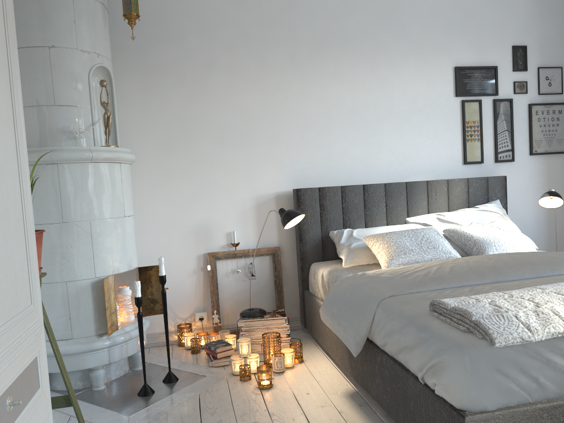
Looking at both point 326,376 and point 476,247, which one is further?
point 476,247

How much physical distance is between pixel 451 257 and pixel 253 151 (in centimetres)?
155

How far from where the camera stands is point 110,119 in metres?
2.78

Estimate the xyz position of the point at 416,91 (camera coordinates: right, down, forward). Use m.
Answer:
(1.04, -0.99, 3.77)

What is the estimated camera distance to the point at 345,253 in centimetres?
316

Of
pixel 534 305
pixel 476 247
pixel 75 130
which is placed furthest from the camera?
pixel 476 247

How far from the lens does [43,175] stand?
8.39 ft

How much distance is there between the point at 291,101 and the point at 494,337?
2.46m

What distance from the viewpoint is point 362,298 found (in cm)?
236

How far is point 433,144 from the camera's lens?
3815 millimetres

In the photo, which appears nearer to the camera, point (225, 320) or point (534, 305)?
point (534, 305)

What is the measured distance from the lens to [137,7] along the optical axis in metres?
3.03

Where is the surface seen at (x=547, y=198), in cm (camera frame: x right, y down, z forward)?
(188, -16, 346)

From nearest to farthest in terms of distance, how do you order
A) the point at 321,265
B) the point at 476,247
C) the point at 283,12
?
the point at 476,247 → the point at 321,265 → the point at 283,12

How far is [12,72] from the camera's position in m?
1.06

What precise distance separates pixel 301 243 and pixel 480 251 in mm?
1186

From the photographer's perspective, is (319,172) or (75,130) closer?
(75,130)

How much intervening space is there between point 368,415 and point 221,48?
257 centimetres

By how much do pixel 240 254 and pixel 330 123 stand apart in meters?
1.18

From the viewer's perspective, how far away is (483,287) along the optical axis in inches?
87.8

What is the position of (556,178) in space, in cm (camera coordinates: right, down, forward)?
(228, -35, 405)

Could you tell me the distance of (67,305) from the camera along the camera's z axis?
2612 millimetres

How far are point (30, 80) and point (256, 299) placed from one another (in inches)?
79.8
